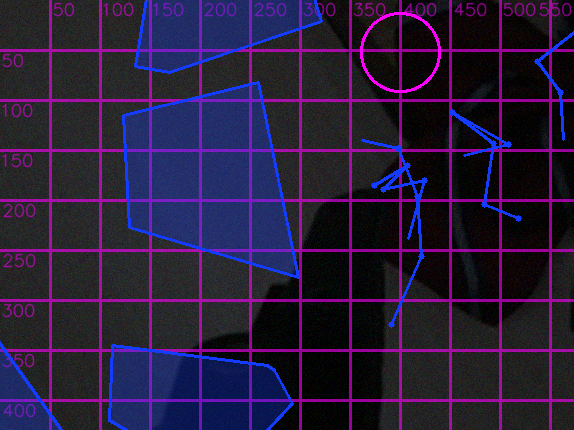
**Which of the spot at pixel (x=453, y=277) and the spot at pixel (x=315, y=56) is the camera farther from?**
spot at pixel (x=315, y=56)

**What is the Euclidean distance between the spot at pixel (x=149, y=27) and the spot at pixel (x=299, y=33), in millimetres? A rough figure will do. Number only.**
63

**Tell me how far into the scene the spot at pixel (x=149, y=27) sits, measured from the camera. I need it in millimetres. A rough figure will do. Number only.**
291

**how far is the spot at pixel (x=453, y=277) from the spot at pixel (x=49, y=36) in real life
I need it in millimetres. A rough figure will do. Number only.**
196

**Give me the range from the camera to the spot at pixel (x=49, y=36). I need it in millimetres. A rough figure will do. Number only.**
305

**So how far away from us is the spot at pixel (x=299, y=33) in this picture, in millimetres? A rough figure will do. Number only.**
270

